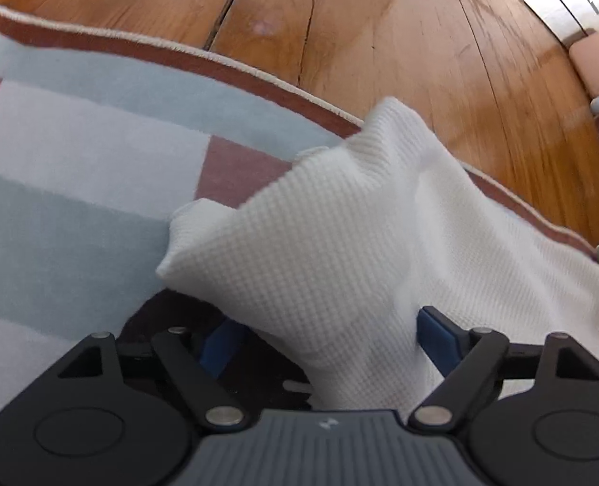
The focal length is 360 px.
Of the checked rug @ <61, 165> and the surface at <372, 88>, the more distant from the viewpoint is the surface at <372, 88>.
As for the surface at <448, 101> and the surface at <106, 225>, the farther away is the surface at <448, 101>.
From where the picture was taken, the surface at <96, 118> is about 16cm away.
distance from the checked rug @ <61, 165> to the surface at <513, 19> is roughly 99cm
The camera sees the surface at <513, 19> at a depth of 66cm.
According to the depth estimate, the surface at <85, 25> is 17cm from the camera.
